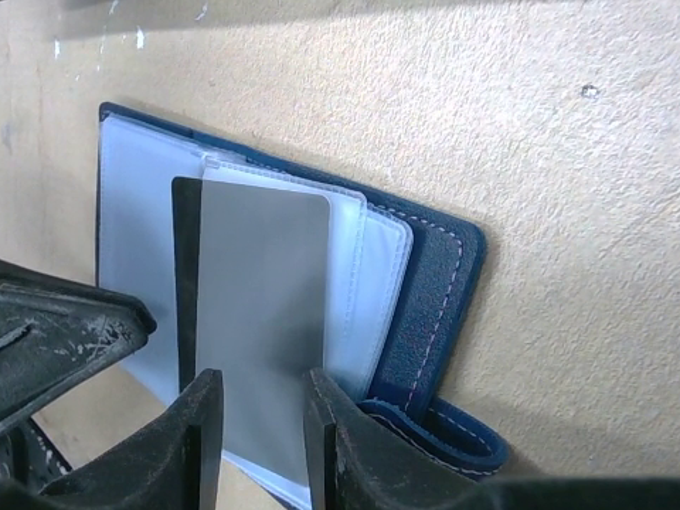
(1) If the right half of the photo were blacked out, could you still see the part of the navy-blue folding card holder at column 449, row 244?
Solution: no
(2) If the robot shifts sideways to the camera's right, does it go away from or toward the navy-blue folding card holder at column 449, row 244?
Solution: toward
